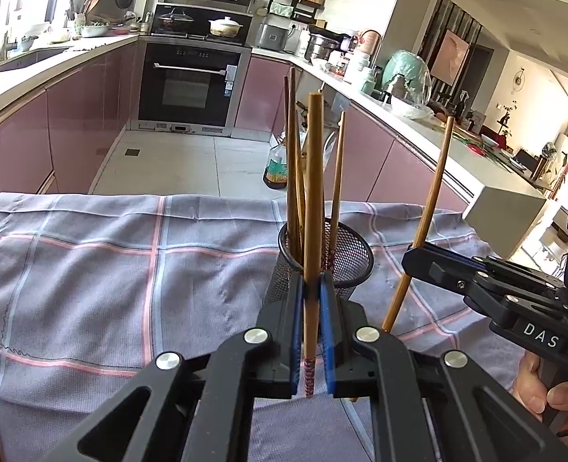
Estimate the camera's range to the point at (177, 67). 1.77 m
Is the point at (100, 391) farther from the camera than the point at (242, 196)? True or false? false
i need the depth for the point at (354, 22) 1.64 m
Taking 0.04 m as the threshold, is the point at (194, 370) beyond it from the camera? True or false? true
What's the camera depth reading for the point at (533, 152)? 3.72 m
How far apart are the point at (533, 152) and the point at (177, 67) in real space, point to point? 5.85 m
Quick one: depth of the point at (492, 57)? 2.88 m
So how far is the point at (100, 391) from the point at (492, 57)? 5.07 m
